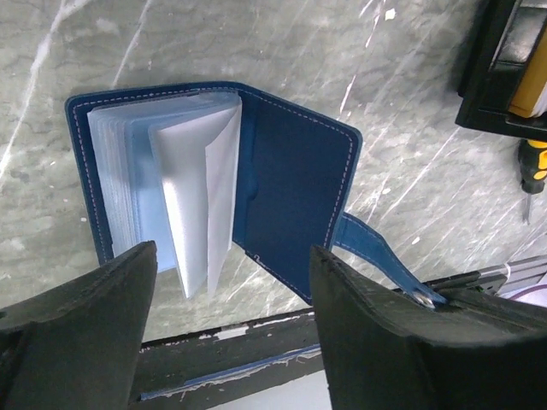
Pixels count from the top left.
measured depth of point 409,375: 2.4 in
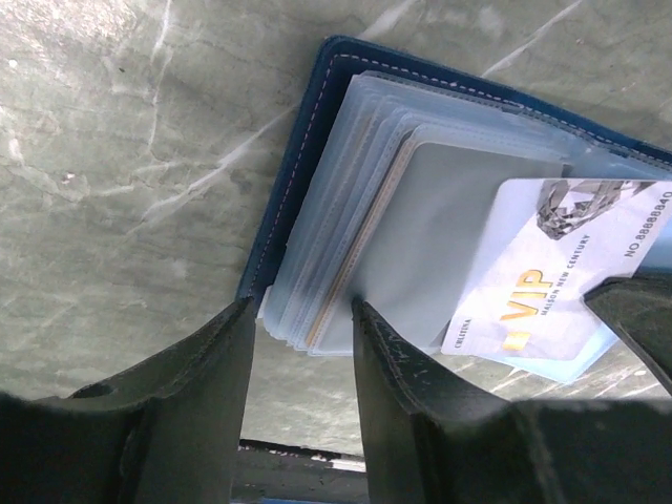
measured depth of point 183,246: 5.8 in
